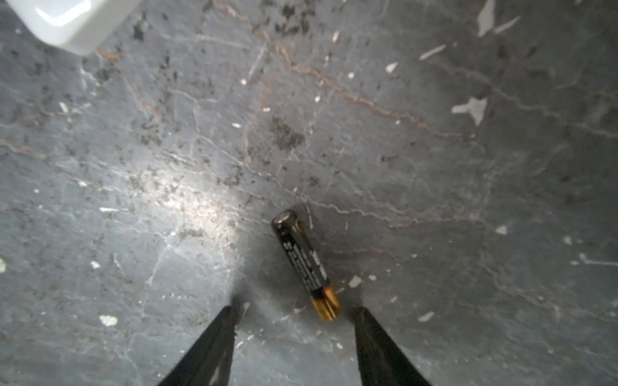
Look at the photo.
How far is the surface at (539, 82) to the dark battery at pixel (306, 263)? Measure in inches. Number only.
3.8
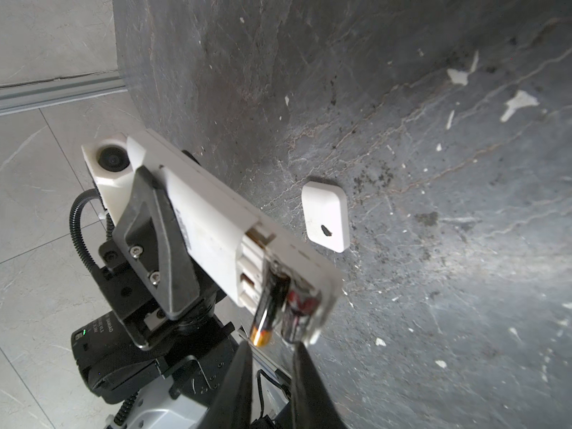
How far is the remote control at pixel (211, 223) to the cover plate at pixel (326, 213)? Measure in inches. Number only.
4.6
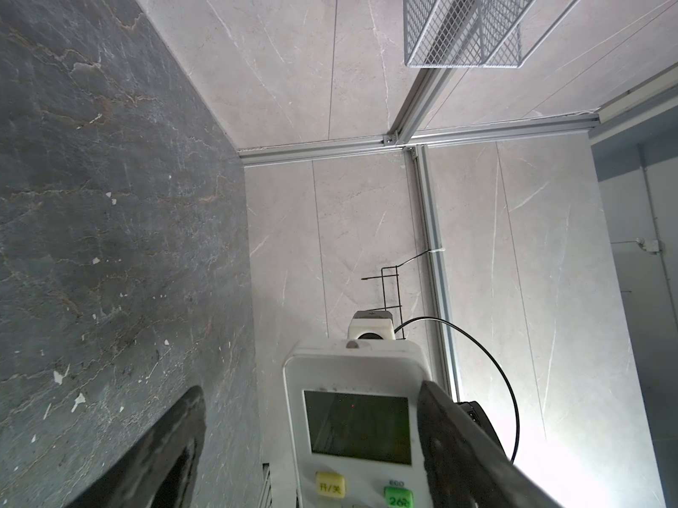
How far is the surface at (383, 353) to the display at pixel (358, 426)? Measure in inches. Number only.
1.2
